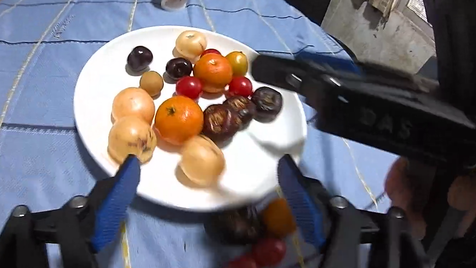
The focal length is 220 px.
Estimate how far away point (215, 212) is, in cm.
16.6
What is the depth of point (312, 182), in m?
0.09
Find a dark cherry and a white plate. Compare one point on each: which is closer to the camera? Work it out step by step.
Dark cherry: at (178, 68), depth ≈ 25.5 cm
White plate: at (254, 152), depth ≈ 22.6 cm
Compare the depths: 22.6 < 25.5
Answer: white plate
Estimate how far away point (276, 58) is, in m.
0.12
